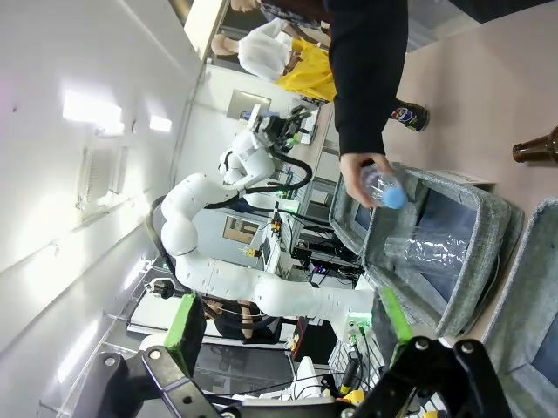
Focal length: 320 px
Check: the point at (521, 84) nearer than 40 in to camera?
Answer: Yes
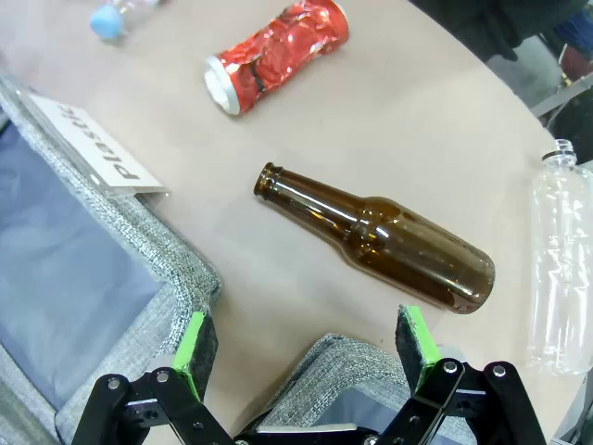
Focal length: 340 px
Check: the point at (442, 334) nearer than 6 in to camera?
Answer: No
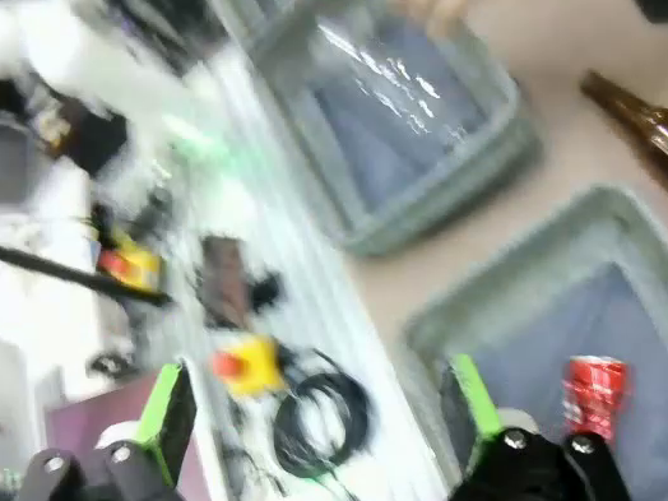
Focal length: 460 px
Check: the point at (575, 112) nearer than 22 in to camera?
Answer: Yes
